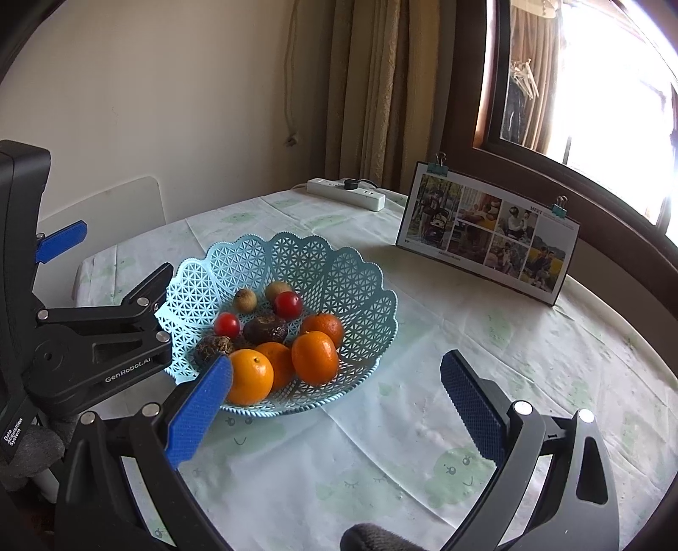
[request] I'd like to know how much farther point (182, 174) is than point (202, 427) from where the camera is.
(a) 93.4 cm
(b) 55.6 cm
[reply] (b) 55.6 cm
[request] What distance is point (406, 334) from the camera at?
(a) 13.7 cm
(b) 50.7 cm
(c) 26.3 cm
(d) 97.5 cm
[reply] (c) 26.3 cm
[request] I need to know which of point (242, 137) and point (316, 413) is farther from the camera.
(a) point (242, 137)
(b) point (316, 413)
[reply] (a) point (242, 137)
[request] Which lies at the greater depth: point (306, 192) or point (453, 432)?
(a) point (453, 432)
(b) point (306, 192)
[reply] (b) point (306, 192)
[request] How far does point (202, 427) sit from point (182, 174)?
(a) 288.9 cm
(b) 78.1 cm
(c) 150.2 cm
[reply] (b) 78.1 cm
[request] How far is point (453, 432) away from point (406, 334)?
(a) 11.5 cm
(b) 22.8 cm
(c) 8.2 cm
(d) 16.2 cm
[reply] (a) 11.5 cm
